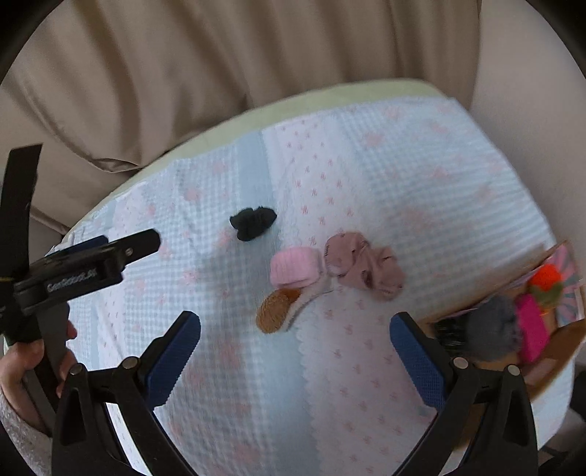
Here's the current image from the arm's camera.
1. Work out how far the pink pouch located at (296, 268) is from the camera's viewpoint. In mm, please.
306
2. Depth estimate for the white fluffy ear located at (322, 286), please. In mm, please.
320
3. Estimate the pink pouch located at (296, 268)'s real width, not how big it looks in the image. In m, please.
0.07
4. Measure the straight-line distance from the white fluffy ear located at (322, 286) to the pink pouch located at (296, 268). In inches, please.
2
